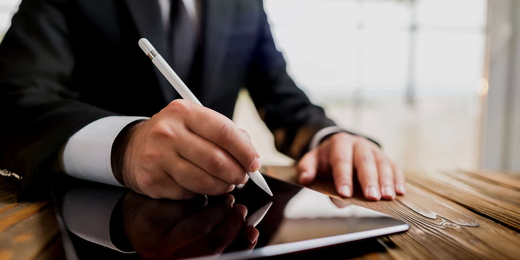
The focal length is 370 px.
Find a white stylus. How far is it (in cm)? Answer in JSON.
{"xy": [187, 95], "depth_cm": 29.3}
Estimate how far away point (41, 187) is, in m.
0.296
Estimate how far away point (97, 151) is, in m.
0.307
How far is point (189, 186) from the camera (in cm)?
26.2
